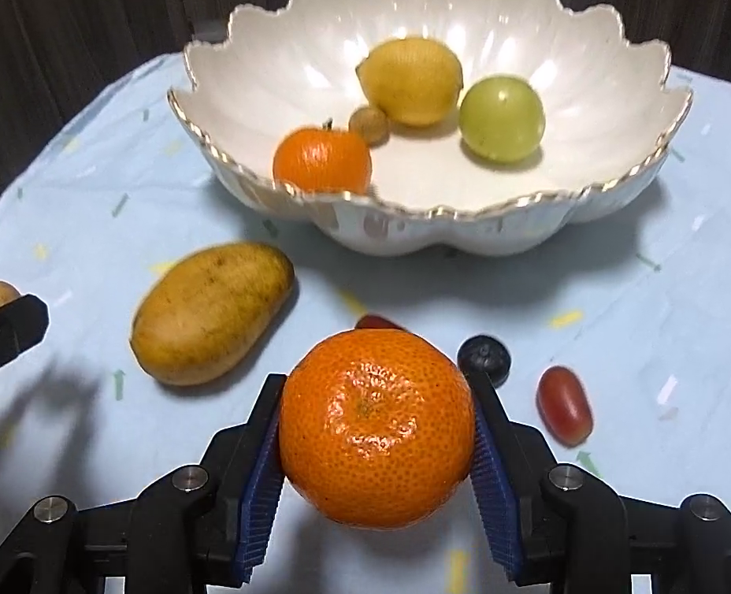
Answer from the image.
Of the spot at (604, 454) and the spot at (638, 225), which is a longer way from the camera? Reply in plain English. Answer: The spot at (638, 225) is more distant.
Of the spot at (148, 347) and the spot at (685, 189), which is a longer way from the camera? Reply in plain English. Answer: The spot at (685, 189) is more distant.
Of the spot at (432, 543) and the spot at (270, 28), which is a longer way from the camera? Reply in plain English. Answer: The spot at (270, 28) is more distant.
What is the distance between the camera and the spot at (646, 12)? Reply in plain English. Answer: Maybe 466 mm.
